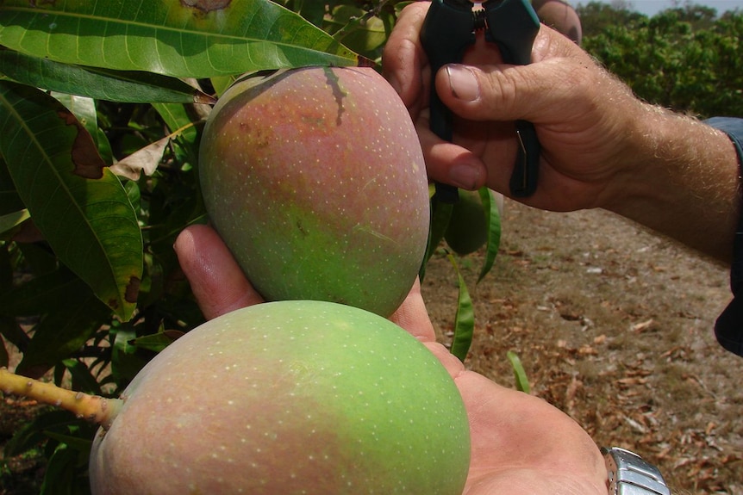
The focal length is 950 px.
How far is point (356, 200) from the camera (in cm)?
34.5
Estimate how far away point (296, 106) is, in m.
0.349
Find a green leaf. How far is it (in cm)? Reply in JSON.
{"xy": [462, 318], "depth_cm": 51.1}
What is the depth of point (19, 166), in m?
0.332
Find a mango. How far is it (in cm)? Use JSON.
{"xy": [318, 186], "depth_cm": 34.3}
